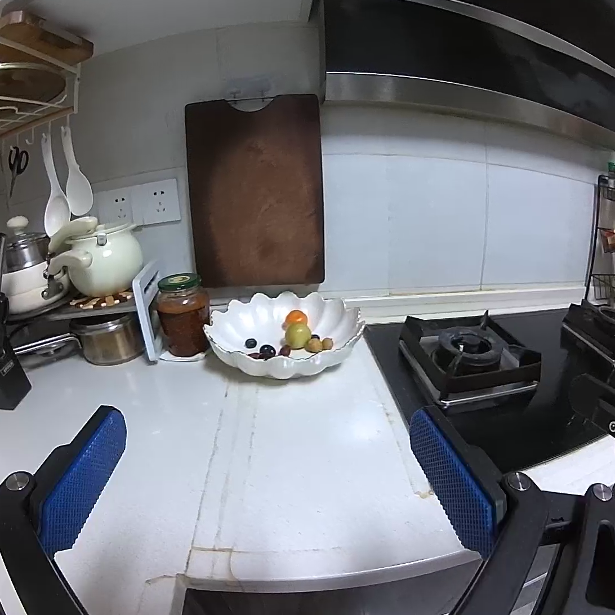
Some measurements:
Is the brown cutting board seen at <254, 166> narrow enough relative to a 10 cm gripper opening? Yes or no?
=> No.
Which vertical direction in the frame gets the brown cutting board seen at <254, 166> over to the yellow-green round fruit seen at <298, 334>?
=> Down.
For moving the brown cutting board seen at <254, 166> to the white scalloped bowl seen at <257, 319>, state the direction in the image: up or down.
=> Down.
